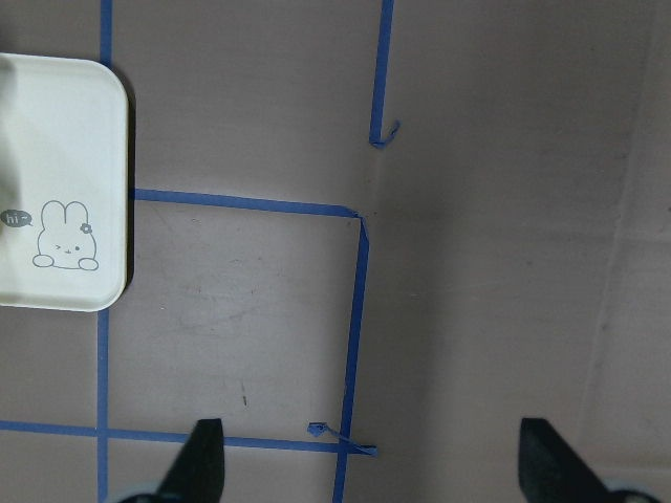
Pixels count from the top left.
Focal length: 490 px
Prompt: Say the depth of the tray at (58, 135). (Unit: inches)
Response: Around 16.9 inches.

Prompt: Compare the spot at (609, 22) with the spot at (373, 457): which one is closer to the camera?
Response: The spot at (609, 22).

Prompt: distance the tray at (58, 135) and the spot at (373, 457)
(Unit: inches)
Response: Around 16.8 inches.

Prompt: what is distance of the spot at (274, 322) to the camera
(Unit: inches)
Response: Around 18.4 inches.

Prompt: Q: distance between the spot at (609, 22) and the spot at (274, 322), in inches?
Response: Around 16.0 inches.

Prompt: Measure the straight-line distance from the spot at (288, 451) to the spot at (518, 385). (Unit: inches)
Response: Around 9.5 inches.

